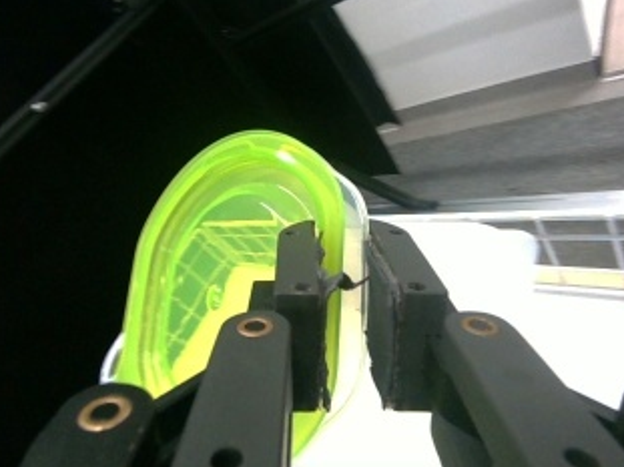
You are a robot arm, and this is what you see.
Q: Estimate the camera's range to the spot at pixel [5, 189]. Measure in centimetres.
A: 95.2 centimetres
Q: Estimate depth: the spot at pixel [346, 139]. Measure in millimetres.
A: 1510 millimetres
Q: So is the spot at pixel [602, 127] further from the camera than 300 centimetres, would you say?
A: No
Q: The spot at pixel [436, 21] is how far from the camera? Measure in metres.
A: 1.546 metres
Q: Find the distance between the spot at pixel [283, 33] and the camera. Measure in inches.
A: 48.4 inches
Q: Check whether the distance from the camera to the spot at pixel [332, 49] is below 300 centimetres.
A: Yes
